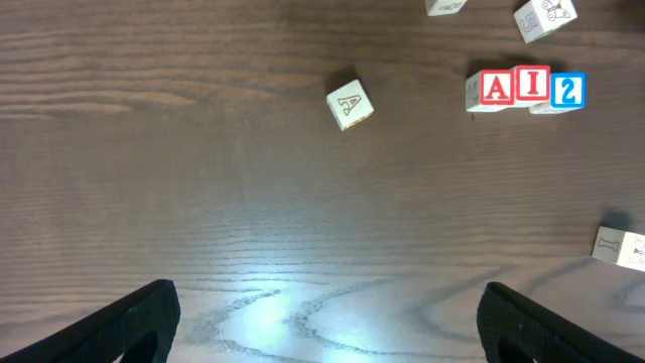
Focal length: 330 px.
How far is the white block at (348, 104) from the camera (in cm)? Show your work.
True span ≈ 3.1 cm
Endpoints: (333, 113), (366, 96)
Span in pixels = √((366 - 333)² + (113 - 96)²) = 37 px
Distance = focal length · true span / span in pixels = 330 · 3.1 / 37 = 27.6 cm
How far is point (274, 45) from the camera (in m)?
0.30
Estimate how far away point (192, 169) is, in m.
0.31
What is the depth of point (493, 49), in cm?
30.2
